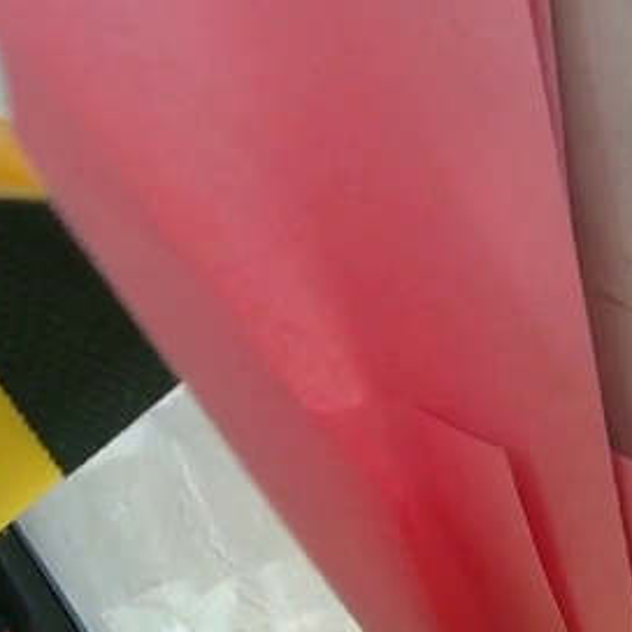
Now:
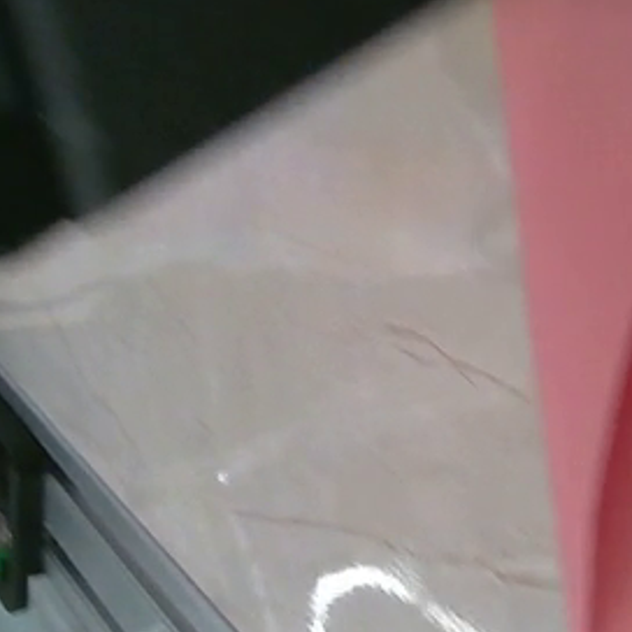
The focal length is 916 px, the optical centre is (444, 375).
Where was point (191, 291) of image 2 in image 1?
[152, 557]
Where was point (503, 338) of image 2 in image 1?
out of view
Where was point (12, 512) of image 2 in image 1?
out of view
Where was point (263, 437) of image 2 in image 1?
out of view
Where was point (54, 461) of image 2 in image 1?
out of view
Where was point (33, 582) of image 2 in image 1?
out of view
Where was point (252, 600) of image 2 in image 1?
out of view
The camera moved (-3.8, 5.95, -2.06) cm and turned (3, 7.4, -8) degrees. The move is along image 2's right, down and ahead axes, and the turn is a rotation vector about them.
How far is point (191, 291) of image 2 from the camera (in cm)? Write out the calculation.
Match in image 1: (152, 557)
Lens distortion: small
Without the rotation = (152, 557) rotated by (-3, -7.4, 8) degrees = (-17, 565)
Shift in y = 565 - 291 = 274 px
Pixels from centre = 565 - 375 = 190 px
Depth = (focal length · move down - pixels from centre · move ahead) / shift = (916 · 5.95 - 190 · (-2.06)) / 274 = (5450.2 - (-391.4)) / 274 = 5841.6 / 274 = 21.3 cm
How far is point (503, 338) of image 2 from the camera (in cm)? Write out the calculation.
Match in image 1: out of view, so can't triangulate
Estimated depth ≈ 14.1 cm
